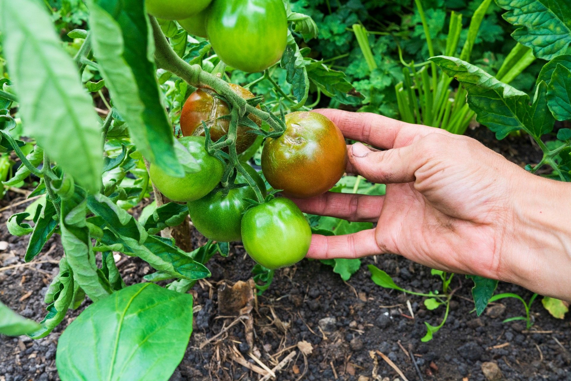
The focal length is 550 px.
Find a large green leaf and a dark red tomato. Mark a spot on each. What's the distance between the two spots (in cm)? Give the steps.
Large green leaf: pixel (498, 100), depth ≈ 37.5 cm
Dark red tomato: pixel (305, 156), depth ≈ 36.1 cm
Offset across the image ≈ 13.8 cm
Depth offset = 37.5 − 36.1 = 1.4 cm
Total distance = √(offset across the image² + depth offset²) = √(13.8² + 1.4²) = 13.9 cm
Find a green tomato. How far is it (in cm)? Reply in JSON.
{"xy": [224, 209], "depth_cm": 35.1}
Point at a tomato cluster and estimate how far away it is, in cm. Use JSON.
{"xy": [279, 168], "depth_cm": 36.8}
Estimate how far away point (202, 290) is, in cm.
51.6
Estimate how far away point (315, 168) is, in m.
0.366
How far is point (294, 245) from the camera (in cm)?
33.6
